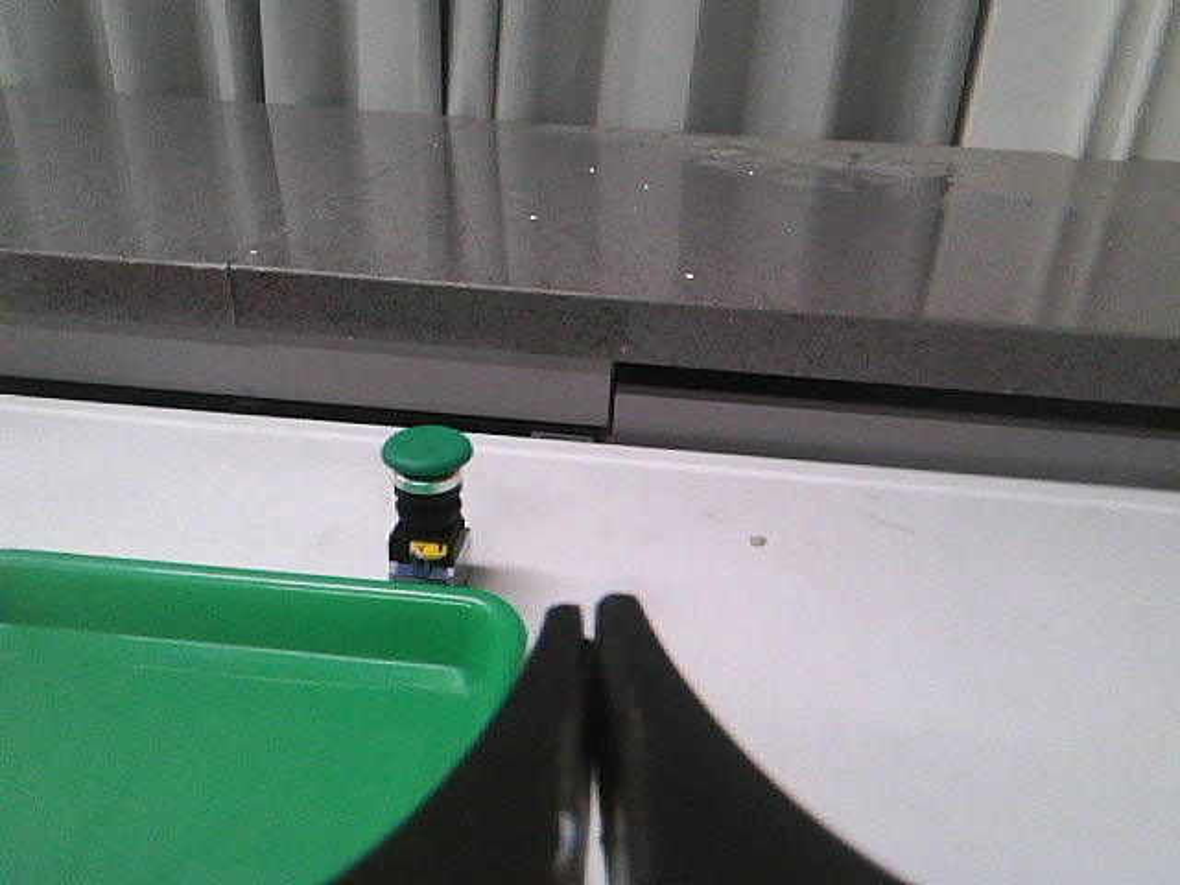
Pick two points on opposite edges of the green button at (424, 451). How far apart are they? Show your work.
True size ≈ 3.8 cm
Opposite edges: (382, 451), (472, 451)
Size in the image = 472 − 382 = 90 px
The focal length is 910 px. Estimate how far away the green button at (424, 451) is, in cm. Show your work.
Depth = focal length × true size / size in the image = 910 × 3.8 / 90 = 38.4 cm
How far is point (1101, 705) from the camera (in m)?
0.375
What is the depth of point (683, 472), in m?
0.528
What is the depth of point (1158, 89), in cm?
96.9
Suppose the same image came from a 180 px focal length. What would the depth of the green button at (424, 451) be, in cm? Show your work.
Depth = focal length × true size / size in the image = 180 × 3.8 / 90 = 7.6 cm
